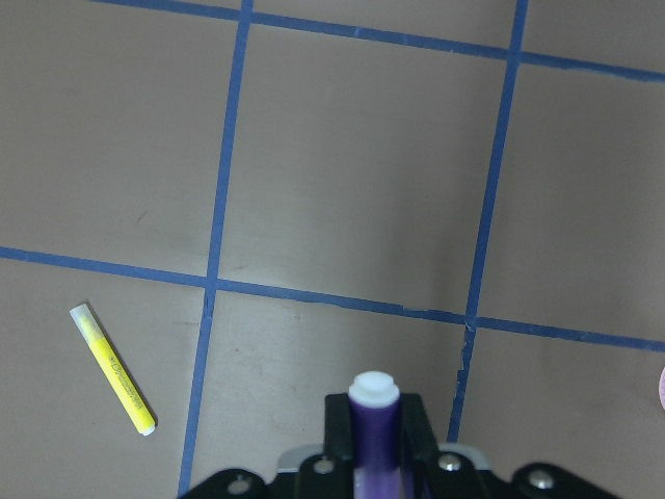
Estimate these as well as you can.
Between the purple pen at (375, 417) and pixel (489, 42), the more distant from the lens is pixel (489, 42).
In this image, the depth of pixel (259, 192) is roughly 17 in.
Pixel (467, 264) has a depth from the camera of 17 in.
